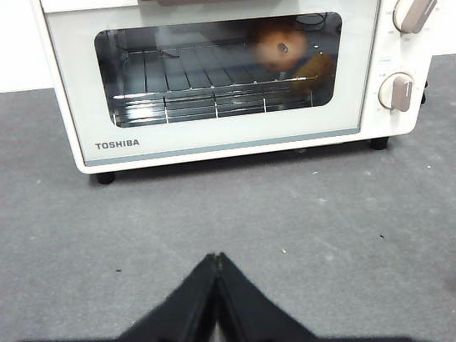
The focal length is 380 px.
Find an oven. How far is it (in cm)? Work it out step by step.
Position in the image: (353, 62)
Edges: (54, 80), (425, 80)
Apparent span = 425 - 54 = 371 px
True span ~ 35.2 cm
Distance from the camera = focal length * true span / apparent span = 380 * 35.2 / 371 = 36.1 cm
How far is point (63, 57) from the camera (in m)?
0.319
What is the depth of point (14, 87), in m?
0.693
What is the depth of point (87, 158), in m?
0.371
